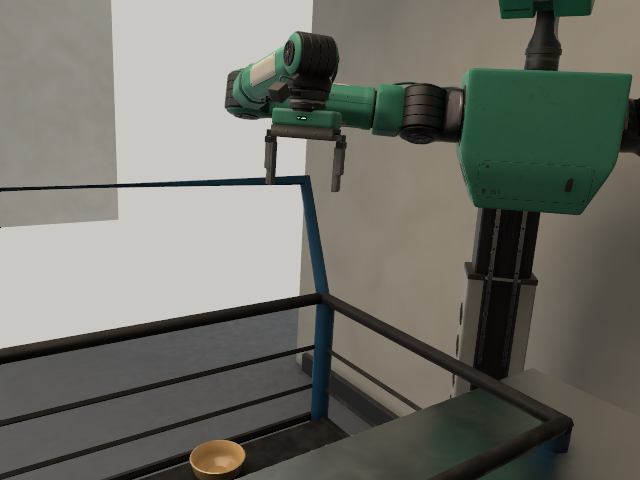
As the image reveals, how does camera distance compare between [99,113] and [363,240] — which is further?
[99,113]

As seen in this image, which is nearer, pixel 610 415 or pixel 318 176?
pixel 610 415

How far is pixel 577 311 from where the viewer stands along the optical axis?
5.387 feet

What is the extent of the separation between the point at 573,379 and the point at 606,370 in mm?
115

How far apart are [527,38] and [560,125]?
71.1 centimetres

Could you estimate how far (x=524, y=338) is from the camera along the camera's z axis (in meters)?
1.45

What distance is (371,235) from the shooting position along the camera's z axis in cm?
240.6

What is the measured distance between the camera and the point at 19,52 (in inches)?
217.07

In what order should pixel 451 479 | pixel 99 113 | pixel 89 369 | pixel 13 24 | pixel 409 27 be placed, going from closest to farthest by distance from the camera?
1. pixel 451 479
2. pixel 409 27
3. pixel 89 369
4. pixel 13 24
5. pixel 99 113

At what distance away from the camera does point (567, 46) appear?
159.3 centimetres

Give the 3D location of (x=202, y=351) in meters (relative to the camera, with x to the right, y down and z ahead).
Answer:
(-0.678, 0.643, 3.111)

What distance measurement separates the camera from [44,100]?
573.6 centimetres

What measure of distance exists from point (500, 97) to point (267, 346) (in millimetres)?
2392

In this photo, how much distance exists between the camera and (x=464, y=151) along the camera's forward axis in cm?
117.1

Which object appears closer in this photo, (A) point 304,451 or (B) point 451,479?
(B) point 451,479

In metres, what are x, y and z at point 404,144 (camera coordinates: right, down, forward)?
(0.342, -0.387, 2.185)

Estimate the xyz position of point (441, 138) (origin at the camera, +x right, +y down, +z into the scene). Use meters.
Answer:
(0.274, -0.229, 1.216)

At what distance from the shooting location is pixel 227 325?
3501mm

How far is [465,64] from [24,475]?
86.89 inches

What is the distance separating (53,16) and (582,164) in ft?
19.64

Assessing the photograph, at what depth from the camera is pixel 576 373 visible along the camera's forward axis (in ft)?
5.46

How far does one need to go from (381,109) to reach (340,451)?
737mm

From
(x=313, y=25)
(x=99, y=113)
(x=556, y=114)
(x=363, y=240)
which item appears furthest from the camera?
(x=99, y=113)
